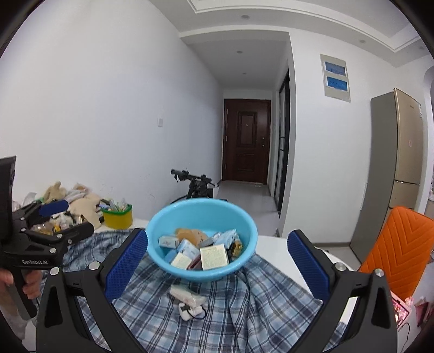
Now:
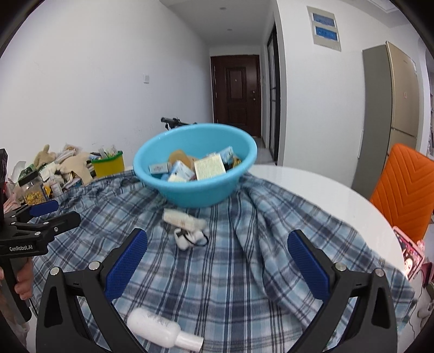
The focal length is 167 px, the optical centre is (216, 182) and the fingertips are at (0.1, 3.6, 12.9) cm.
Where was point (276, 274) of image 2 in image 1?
[255, 348]
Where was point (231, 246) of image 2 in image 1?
[224, 320]
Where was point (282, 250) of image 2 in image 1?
[264, 329]
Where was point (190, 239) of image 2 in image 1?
[192, 313]
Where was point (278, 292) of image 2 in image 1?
out of view
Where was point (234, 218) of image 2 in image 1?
[230, 298]
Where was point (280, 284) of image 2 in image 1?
out of view
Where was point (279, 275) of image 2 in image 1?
[258, 348]
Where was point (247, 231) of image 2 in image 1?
[239, 311]
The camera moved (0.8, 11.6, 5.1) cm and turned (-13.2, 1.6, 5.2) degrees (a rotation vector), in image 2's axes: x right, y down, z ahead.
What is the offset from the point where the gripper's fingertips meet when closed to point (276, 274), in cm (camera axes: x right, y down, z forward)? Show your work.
Match in image 1: (255, 348)
Lens distortion: too large to triangulate
Depth ~ 19.2 cm
Right of the camera ~ 8.2 cm
Down from the camera ~ 12.6 cm
From the fingertips = (right, down, depth) - fingertips = (8.2, 12.6, 19.2) - (0.1, 3.6, 12.9) = (8.1, 9.0, 6.3) cm
Would closing now pinch that exact spot? no
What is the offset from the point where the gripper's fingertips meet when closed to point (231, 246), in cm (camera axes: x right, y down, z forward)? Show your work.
Match in image 1: (224, 320)
Lens distortion: too large to triangulate
Depth ~ 28.7 cm
Right of the camera ~ 2.8 cm
Down from the camera ~ 11.6 cm
From the fingertips = (right, down, depth) - fingertips = (2.8, 11.6, 28.7) - (0.1, 3.6, 12.9) = (2.7, 8.0, 15.8) cm
Would closing now pinch that exact spot? no
